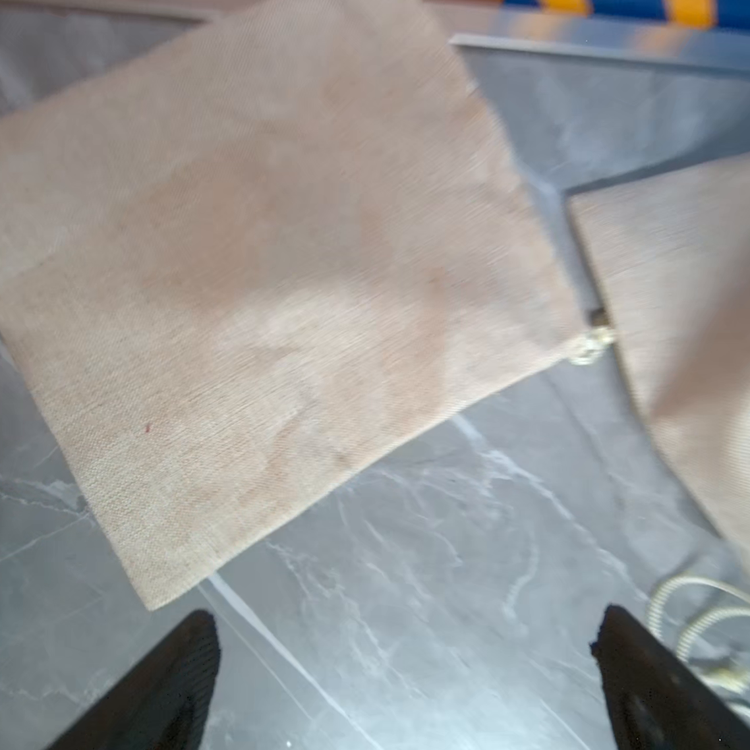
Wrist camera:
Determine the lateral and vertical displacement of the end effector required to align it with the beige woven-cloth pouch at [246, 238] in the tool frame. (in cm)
Left: 7.7cm, up: 5.0cm.
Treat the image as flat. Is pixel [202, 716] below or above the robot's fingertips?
Below.
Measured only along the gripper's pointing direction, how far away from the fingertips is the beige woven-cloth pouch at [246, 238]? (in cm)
15.1cm.
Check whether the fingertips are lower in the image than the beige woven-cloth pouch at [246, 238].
Yes.
